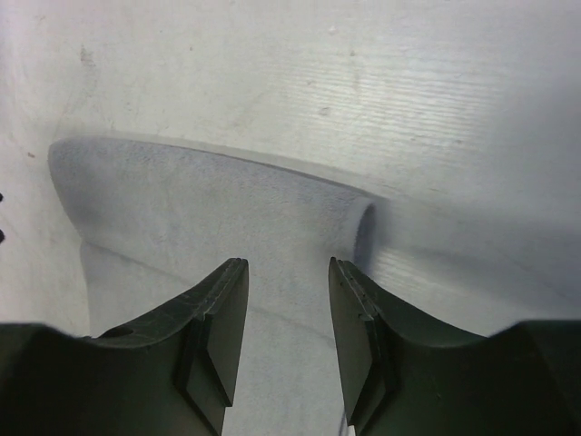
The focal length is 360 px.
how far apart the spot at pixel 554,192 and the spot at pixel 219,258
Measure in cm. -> 18.8 cm
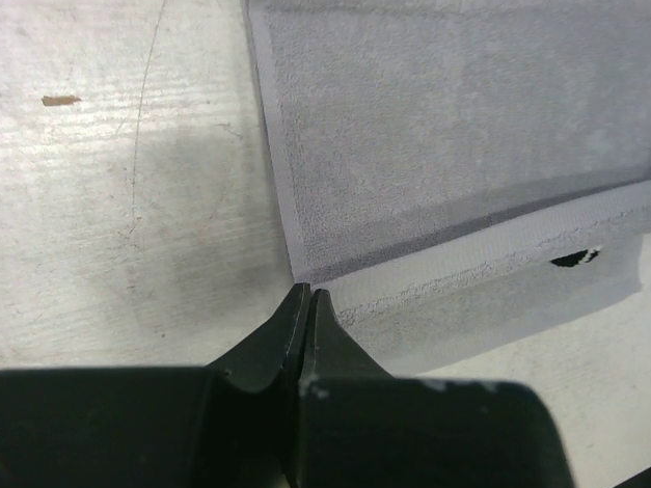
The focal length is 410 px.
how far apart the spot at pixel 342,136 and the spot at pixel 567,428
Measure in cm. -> 28.0 cm
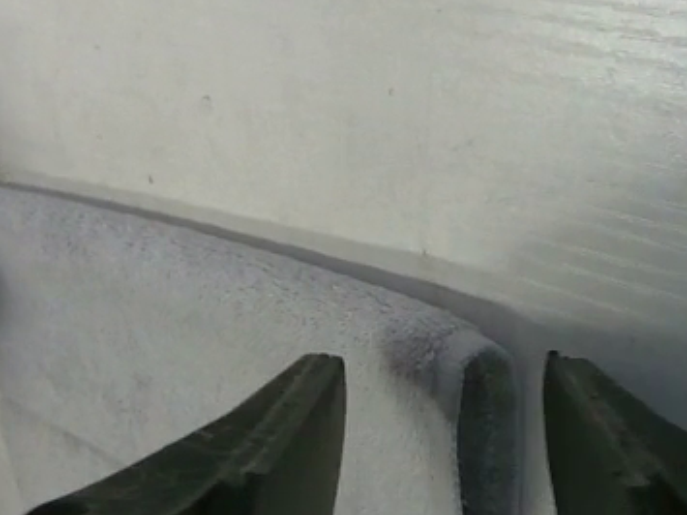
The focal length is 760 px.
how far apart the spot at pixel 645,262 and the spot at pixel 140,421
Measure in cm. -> 18.9 cm
